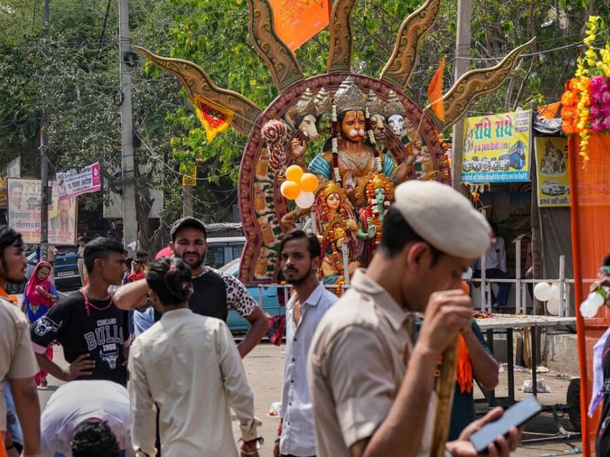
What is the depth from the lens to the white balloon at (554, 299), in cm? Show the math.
Edge pixels: (553, 282), (553, 313)
Real size across the view ~ 36.7 cm
Size in pixels = 313 - 282 = 31 px
Focal length ~ 990 px
Depth = focal length * real size / size in pixels = 990 * 36.7 / 31 = 1172.0 cm
